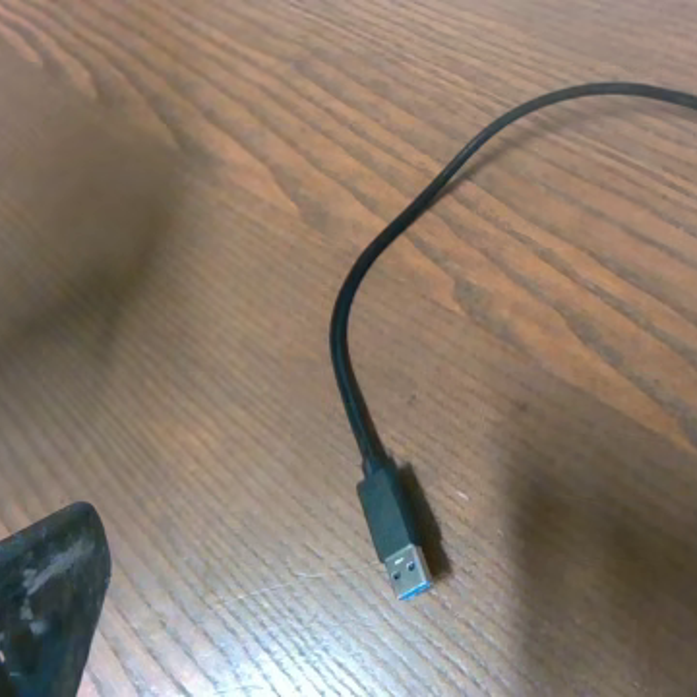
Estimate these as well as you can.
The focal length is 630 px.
What is the distance that the fingertips are from the USB plug in centimeters? Tell me briefly. From the fingertips, the distance to the USB plug comes to 10.5 cm.
